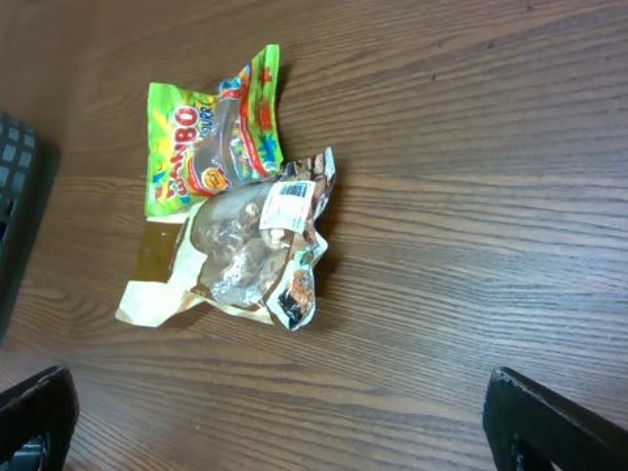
Question: how far do the fingers have to go forward to get to the white barcode label at (285, 211)
Use cm. Roughly is fine.
Answer: 25 centimeters

